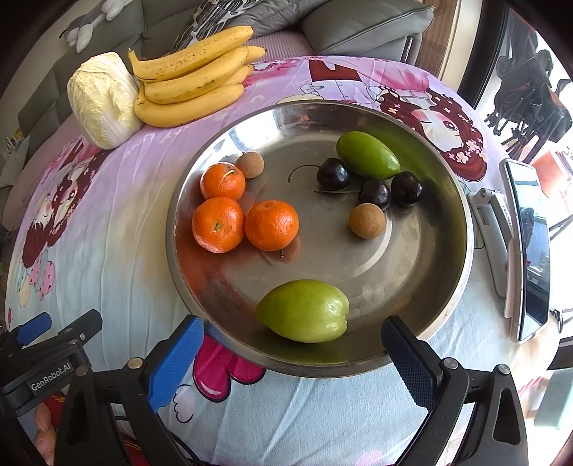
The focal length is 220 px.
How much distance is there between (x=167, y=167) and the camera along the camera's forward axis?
20.4 centimetres

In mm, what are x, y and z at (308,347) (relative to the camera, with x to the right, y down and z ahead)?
(11, 55, 120)

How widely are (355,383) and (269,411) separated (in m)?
0.057

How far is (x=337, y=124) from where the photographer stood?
0.618ft

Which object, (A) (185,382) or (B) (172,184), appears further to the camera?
(B) (172,184)

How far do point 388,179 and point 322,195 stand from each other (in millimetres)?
57

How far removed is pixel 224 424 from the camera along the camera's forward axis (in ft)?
0.363

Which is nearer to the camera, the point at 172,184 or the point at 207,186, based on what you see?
the point at 207,186

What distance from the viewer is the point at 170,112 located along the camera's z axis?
220 mm

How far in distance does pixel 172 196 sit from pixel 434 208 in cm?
21.3

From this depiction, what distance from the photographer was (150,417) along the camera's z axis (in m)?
0.039

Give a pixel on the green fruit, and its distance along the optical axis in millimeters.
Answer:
(303, 311), 112 millimeters

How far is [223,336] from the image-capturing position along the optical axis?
0.111 m

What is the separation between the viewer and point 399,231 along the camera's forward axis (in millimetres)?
157

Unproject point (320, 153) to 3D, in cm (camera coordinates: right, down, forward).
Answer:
(2.8, -9.3, 19.1)

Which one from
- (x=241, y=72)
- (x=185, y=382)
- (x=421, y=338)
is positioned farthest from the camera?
(x=241, y=72)

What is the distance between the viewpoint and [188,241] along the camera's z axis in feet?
0.485

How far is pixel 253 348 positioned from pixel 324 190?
13.2cm
